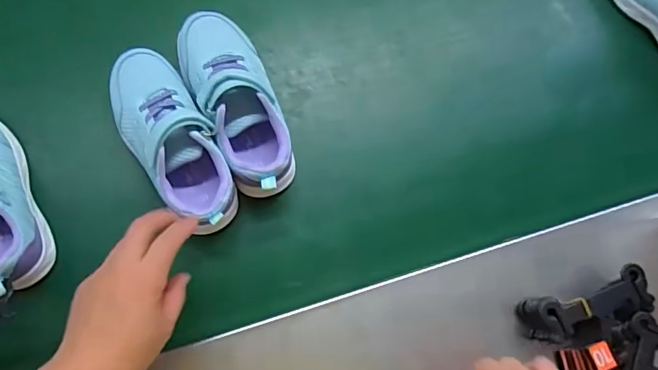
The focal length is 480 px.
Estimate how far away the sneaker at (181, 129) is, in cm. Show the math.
Opposite edges: (118, 56), (228, 224)
Actual span parallel to the image plane ≈ 18.6 cm
Span in pixels = sqrt((228 - 118)^2 + (224 - 56)^2) = 201 px
Depth = focal length * actual span / span in pixels = 480 * 18.6 / 201 = 44.4 cm
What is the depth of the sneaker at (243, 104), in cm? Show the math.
Opposite edges: (192, 13), (282, 192)
Actual span parallel to the image plane ≈ 19.0 cm
Span in pixels = sqrt((282 - 192)^2 + (192 - 13)^2) = 200 px
Depth = focal length * actual span / span in pixels = 480 * 19.0 / 200 = 45.6 cm
